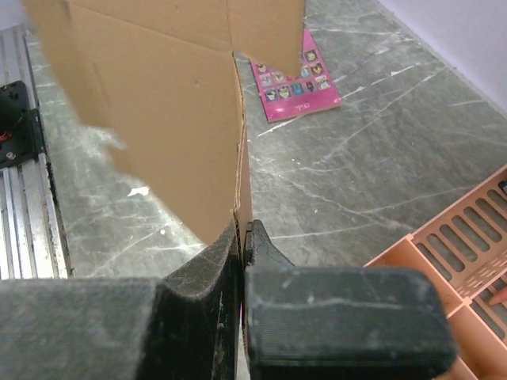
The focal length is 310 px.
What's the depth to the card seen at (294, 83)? 56.0 cm
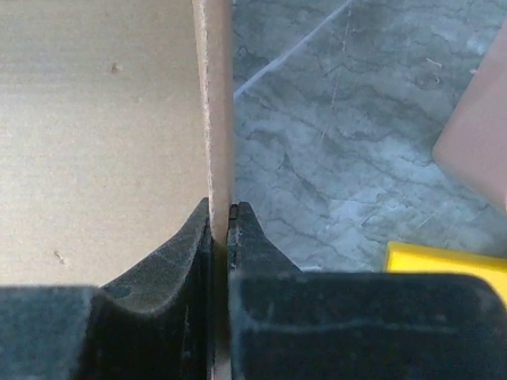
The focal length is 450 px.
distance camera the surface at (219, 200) 11.8 cm
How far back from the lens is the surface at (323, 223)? 19.7 cm
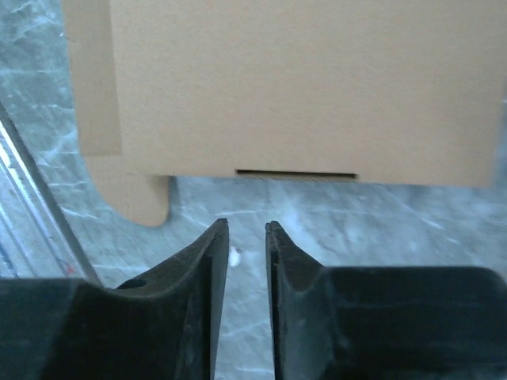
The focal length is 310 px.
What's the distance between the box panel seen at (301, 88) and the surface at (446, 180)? 8.0 cm
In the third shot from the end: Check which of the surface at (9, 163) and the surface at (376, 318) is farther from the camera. The surface at (9, 163)
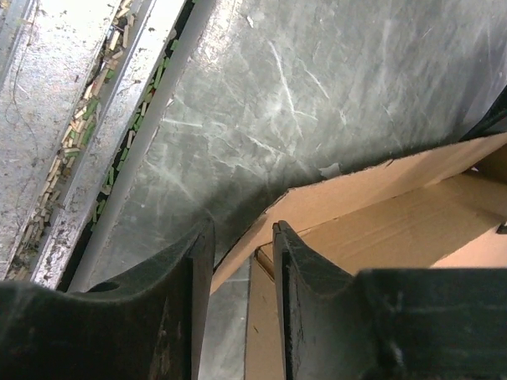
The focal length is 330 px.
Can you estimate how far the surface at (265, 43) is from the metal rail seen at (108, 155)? 8.0 cm
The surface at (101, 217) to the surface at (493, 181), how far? 31.1 cm
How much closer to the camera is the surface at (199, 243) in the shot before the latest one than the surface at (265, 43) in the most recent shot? 3.0 cm
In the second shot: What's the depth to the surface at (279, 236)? 20.2 cm
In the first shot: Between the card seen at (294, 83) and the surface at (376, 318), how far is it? 56.8 cm
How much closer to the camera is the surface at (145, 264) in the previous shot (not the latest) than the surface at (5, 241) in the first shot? 21.4 cm
